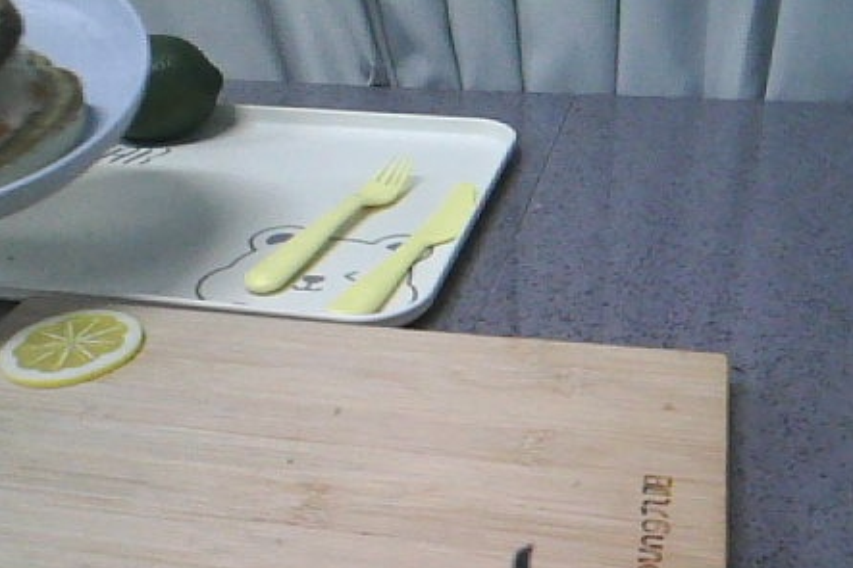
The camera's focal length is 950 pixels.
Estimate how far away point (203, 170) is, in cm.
61.3
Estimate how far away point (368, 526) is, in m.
0.322
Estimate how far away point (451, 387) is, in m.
0.386
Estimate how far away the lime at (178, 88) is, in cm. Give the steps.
Physical size: about 6.7 cm
Opposite edges: (165, 141), (191, 42)
Size in the image = sqrt((191 - 165)^2 + (141 - 42)^2) = 102 px
Depth = focal length * physical size / size in the image = 950 * 6.7 / 102 = 62.4 cm
